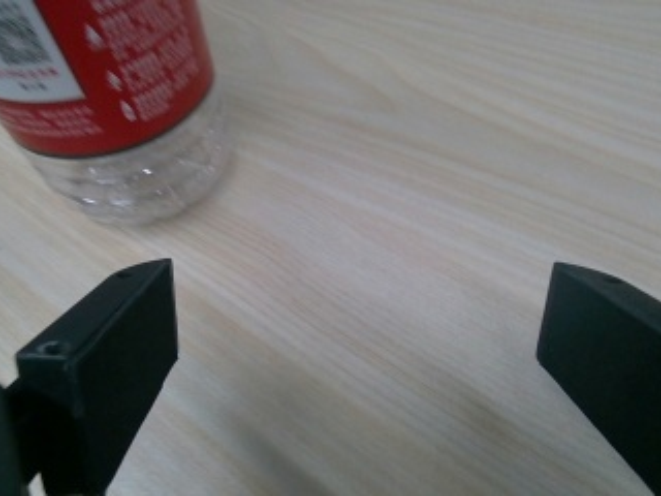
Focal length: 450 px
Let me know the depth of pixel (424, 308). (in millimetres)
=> roughly 131 mm
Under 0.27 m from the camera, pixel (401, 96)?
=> yes
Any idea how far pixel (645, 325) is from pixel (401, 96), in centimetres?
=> roughly 13.6 cm
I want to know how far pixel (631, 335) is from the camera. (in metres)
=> roughly 0.072 m
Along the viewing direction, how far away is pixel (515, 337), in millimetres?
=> roughly 126 mm
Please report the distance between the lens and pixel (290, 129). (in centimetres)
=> roughly 17.4 cm
